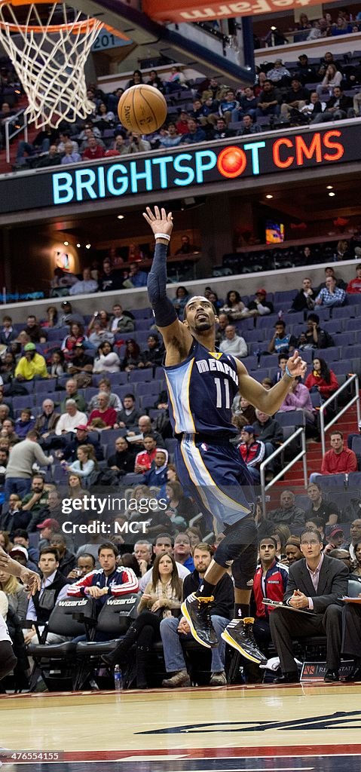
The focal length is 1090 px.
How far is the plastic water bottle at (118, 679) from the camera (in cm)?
1027.3
